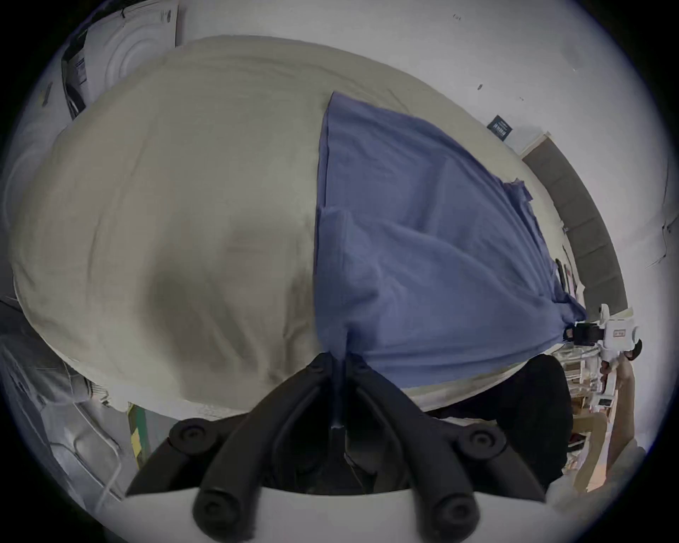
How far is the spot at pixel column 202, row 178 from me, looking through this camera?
12.5cm

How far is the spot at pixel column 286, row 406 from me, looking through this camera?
6.2cm

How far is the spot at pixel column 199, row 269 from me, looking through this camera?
11.3cm

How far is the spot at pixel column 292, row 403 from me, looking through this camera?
6.4cm

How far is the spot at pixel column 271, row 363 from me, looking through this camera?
11.8cm

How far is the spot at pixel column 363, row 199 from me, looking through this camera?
18.1cm

